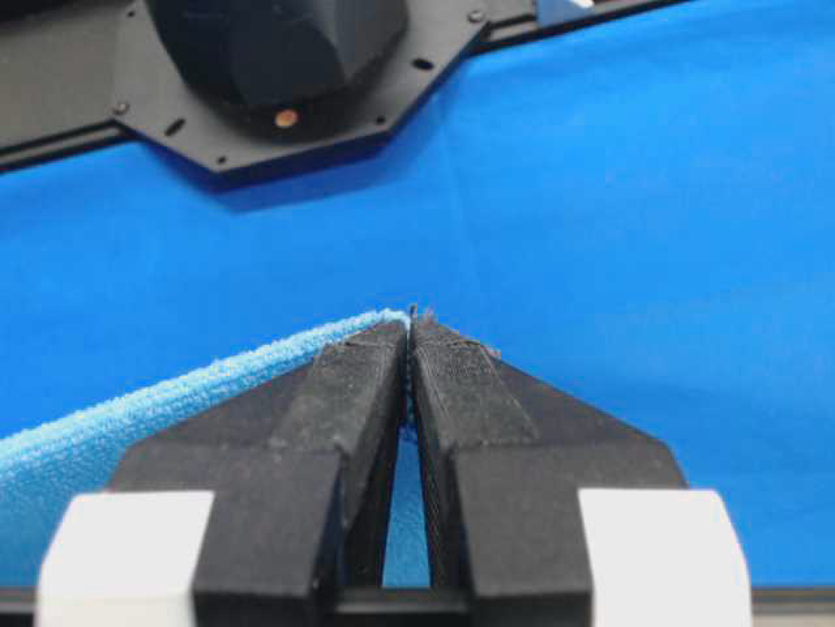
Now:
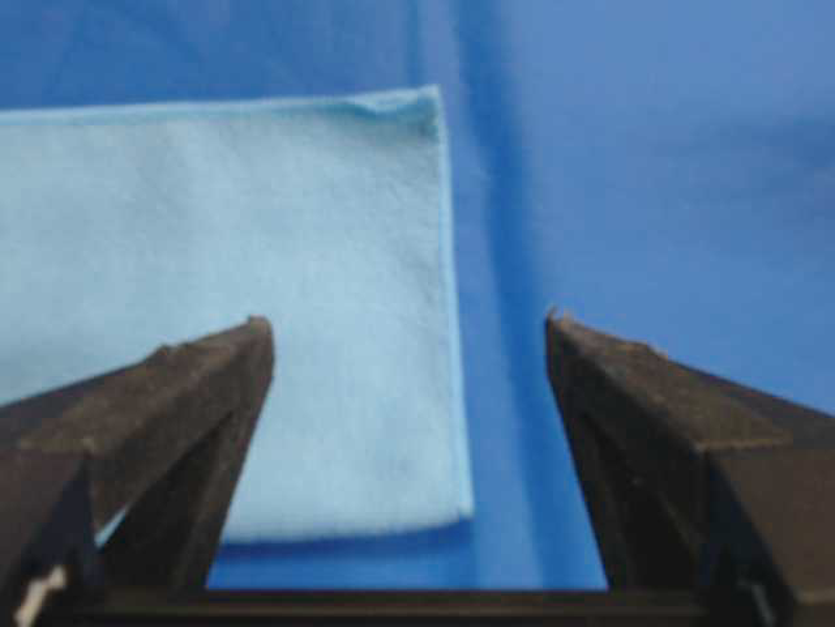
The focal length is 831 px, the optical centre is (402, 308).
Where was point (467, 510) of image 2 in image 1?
out of view
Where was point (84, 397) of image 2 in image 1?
on the gripper
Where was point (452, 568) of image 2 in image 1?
out of view
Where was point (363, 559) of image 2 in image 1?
out of view
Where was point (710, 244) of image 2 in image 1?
out of view
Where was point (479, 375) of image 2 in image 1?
out of view
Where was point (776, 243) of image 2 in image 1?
out of view
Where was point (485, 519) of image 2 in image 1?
out of view
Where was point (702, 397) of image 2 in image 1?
on the gripper
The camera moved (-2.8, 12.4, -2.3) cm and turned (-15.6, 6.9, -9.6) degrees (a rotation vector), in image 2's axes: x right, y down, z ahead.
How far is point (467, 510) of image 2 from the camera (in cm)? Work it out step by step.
Same point in image 1: out of view, so can't triangulate
Depth by eye ≈ 24.0 cm
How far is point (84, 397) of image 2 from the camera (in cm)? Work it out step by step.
Same point in image 1: it moves with the camera, so can't triangulate
Depth by eye ≈ 11.1 cm
